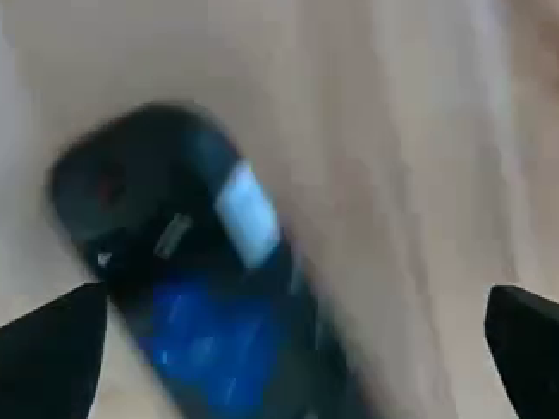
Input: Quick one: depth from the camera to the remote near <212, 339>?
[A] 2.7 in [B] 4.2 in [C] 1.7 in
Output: [B] 4.2 in
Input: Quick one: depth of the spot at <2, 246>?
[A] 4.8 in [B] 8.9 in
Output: [A] 4.8 in
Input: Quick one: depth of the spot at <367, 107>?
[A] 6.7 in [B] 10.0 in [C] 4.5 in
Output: [C] 4.5 in
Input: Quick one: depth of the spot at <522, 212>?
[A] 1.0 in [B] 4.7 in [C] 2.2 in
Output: [B] 4.7 in
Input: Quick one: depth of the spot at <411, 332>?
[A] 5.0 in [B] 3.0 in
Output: [A] 5.0 in
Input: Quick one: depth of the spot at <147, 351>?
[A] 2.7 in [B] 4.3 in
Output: [B] 4.3 in
